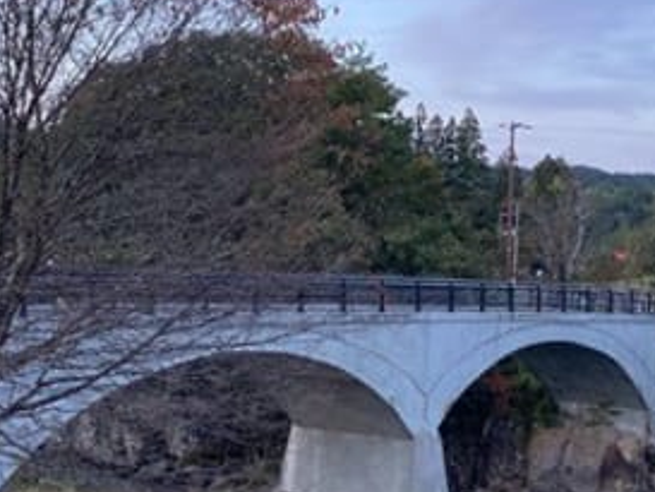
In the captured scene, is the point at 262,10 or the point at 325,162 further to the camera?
the point at 325,162

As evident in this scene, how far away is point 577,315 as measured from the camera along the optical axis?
3360cm

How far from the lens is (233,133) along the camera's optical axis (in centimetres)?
1135

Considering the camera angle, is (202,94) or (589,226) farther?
(589,226)

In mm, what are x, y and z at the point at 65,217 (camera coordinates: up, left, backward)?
(249, 2276, -10651)

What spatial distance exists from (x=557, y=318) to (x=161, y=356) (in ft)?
72.2

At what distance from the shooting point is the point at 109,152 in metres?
10.7

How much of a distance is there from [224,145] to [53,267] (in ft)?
6.46

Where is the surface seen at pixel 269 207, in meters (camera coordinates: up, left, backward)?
(0.38, 0.57, -12.24)

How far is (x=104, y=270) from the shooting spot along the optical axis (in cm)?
1131

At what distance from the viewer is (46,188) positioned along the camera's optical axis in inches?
413

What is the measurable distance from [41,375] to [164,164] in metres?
2.23

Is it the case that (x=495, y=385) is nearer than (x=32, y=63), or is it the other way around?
(x=32, y=63)

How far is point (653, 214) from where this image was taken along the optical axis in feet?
224

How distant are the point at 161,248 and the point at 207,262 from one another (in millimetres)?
447

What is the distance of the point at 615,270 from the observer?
188ft

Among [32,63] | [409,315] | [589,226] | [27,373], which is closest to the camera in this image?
[32,63]

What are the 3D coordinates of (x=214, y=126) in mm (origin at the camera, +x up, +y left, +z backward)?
(1101, 1036, -11321)

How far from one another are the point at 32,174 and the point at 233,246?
202cm

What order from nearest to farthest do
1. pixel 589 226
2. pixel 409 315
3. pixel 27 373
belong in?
1. pixel 27 373
2. pixel 409 315
3. pixel 589 226

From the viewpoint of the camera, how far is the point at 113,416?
48.3 feet

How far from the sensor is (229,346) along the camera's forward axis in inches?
497

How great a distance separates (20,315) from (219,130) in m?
2.55
